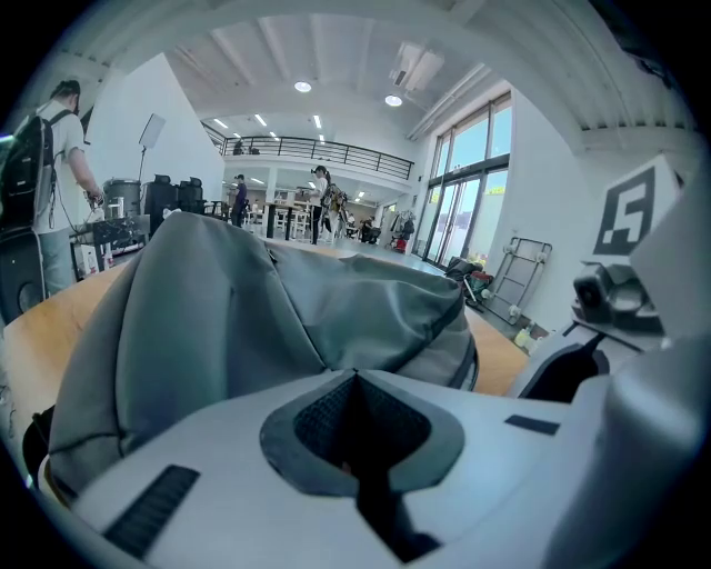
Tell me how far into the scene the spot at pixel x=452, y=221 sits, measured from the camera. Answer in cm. 381.2
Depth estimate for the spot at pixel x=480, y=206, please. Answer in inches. 114.5
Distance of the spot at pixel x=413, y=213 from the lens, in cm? 519.4
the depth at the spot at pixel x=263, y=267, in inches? 7.2
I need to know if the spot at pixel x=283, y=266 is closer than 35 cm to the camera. Yes.
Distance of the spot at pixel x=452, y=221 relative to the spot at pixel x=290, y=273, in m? 4.753
